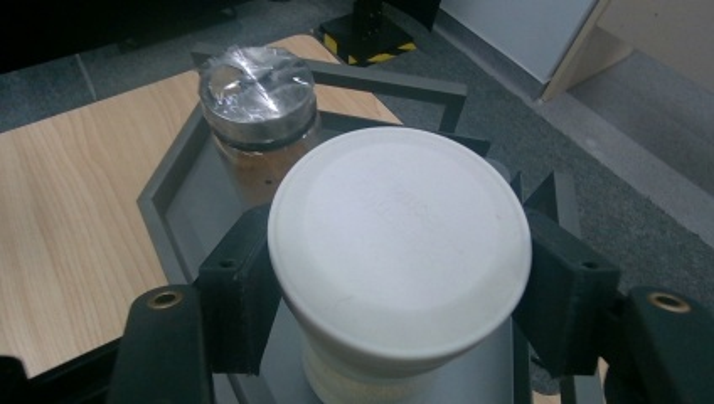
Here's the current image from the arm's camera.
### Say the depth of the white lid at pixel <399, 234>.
8.6 cm.

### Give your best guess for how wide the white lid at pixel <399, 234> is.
6.0 cm.

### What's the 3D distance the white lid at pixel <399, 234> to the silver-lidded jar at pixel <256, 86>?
13.4 cm.

